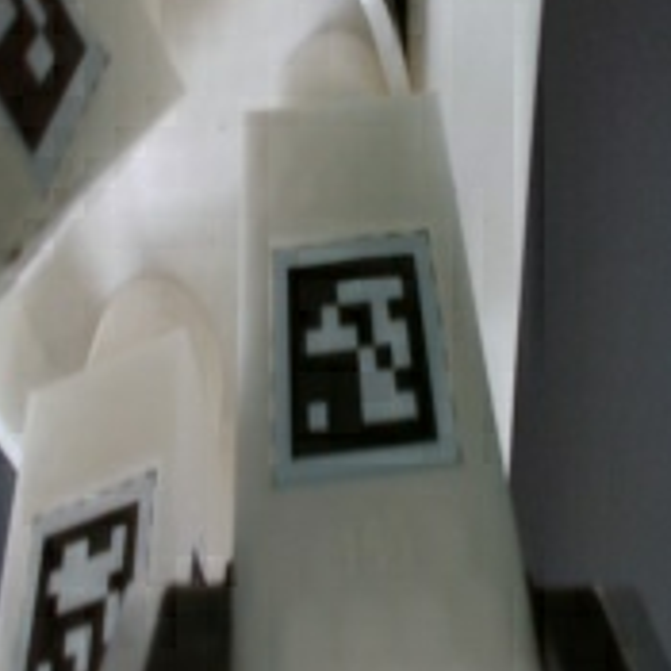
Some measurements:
| the point at (197, 212) depth | 15.9 cm. |
| range the point at (159, 82) to the point at (370, 82) | 4.9 cm. |
| 3D distance between the point at (573, 312) and the point at (508, 78) | 6.9 cm. |
| the point at (370, 82) observed depth | 14.7 cm. |
